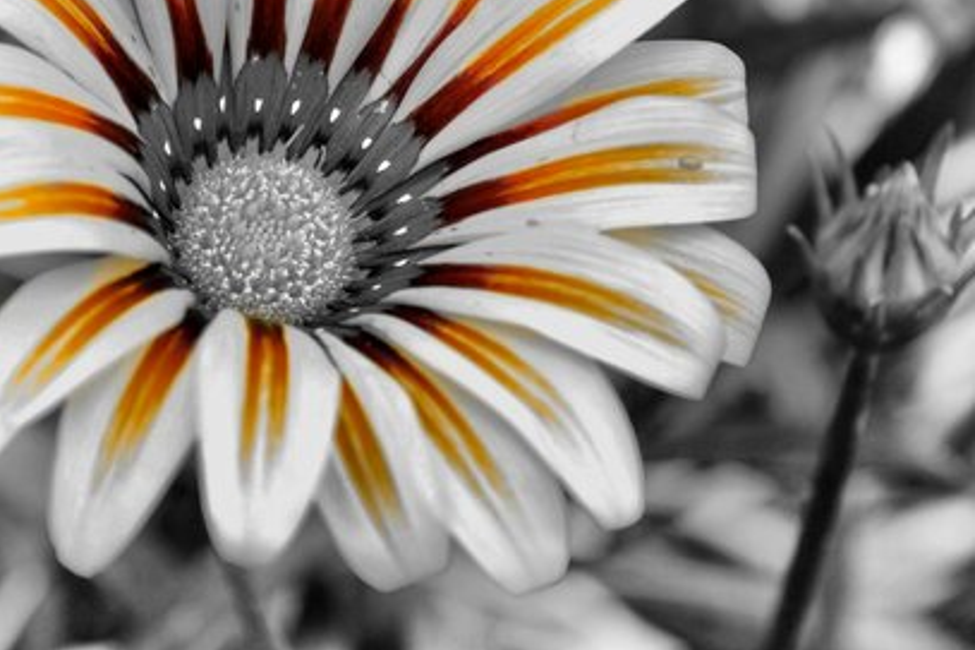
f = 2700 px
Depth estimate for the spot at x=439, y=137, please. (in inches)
From the viewpoint of this photo, the spot at x=439, y=137 is 9.2 in away.
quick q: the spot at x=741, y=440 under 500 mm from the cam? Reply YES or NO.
YES
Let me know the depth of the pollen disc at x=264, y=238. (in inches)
The camera sees the pollen disc at x=264, y=238 at a depth of 9.5 in.
